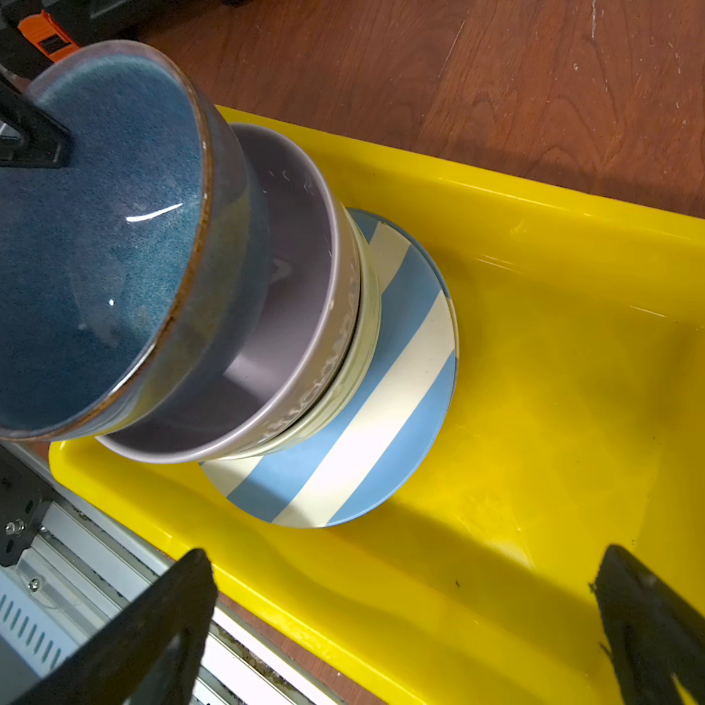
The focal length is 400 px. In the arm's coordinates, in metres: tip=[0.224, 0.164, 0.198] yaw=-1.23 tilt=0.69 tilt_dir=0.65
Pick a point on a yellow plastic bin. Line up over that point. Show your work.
Yellow plastic bin: at (647, 329)
Going straight down, the gripper lands at: (465, 472)
Error right in the picture ≈ 0.123 m
Error up in the picture ≈ 0.088 m
Picture right, in the arm's axes = (cos(yaw), sin(yaw)) = (cos(-1.23), sin(-1.23)) = (0.334, -0.942)
Picture up, in the arm's axes = (-sin(yaw), cos(yaw)) = (0.942, 0.334)
Move = error right * picture right + error up * picture up = 0.123 * (0.334, -0.942) + 0.088 * (0.942, 0.334) = (0.124, -0.086) m
Target = tip + move = (0.224, 0.164) + (0.124, -0.086) = (0.348, 0.078) m
Length of the move = sqrt(0.124^2 + (-0.086)^2) = 0.151 m
Lined up to begin with (within 0.02 m)? 0.151 >= 0.02, so no
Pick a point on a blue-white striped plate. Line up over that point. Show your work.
Blue-white striped plate: at (318, 483)
Going straight down, the gripper lands at: (465, 472)
Error right in the picture ≈ -0.090 m
Error up in the picture ≈ -0.003 m
Picture right, in the arm's axes = (cos(yaw), sin(yaw)) = (cos(-1.23), sin(-1.23)) = (0.334, -0.942)
Picture up, in the arm's axes = (-sin(yaw), cos(yaw)) = (0.942, 0.334)
Move = error right * picture right + error up * picture up = -0.090 * (0.334, -0.942) + (-0.003) * (0.942, 0.334) = (-0.033, 0.084) m
Target = tip + move = (0.224, 0.164) + (-0.033, 0.084) = (0.191, 0.248) m
Length of the move = sqrt((-0.033)^2 + 0.084^2) = 0.090 m
Lined up to begin with (within 0.02 m)? 0.090 >= 0.02, so no
